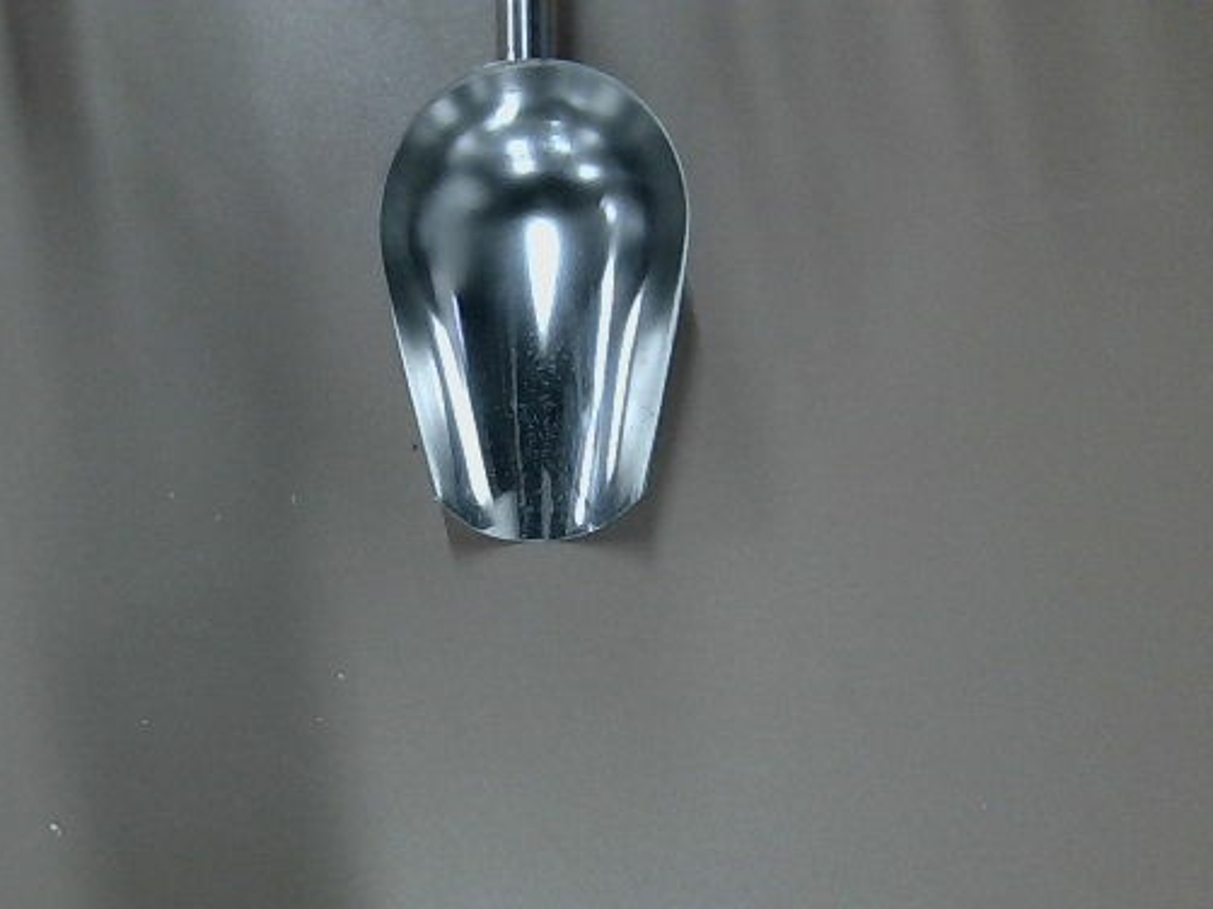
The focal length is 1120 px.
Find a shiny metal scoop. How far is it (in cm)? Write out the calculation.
Location: (532, 211)
Edges: (387, 269), (682, 269)
Apparent span = 682 - 387 = 295 px
Actual span: about 9.3 cm
Depth = focal length * actual span / apparent span = 1120 * 9.3 / 295 = 35.3 cm
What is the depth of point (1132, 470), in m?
0.370
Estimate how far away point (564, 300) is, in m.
0.354
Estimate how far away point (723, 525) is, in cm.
37.9
